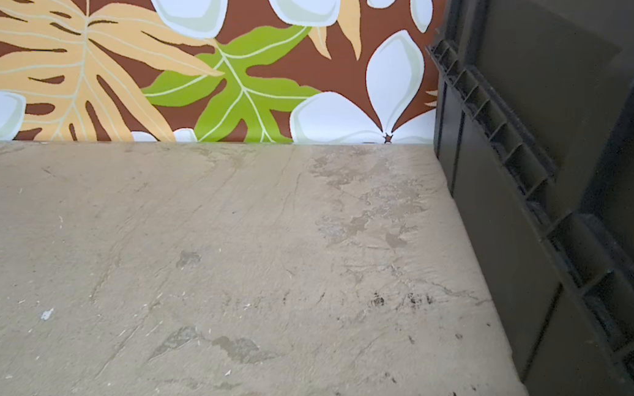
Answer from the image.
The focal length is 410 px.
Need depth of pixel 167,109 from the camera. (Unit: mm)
roughly 504 mm
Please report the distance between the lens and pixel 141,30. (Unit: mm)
roughly 464 mm
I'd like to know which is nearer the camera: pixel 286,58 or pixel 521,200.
pixel 521,200
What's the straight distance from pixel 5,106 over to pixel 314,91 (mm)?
roughly 332 mm
